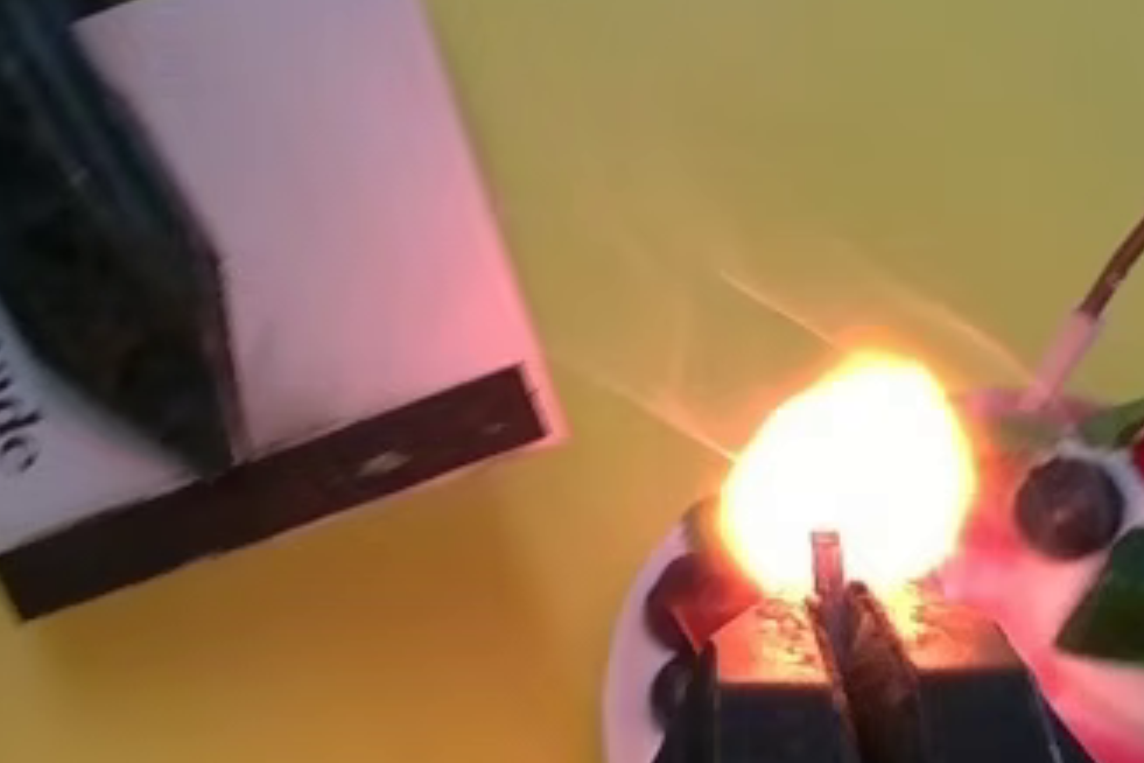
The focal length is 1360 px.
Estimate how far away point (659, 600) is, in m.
0.237
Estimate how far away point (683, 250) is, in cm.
31.1
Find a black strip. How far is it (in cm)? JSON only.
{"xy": [446, 432], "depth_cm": 19.4}
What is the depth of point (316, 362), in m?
0.190
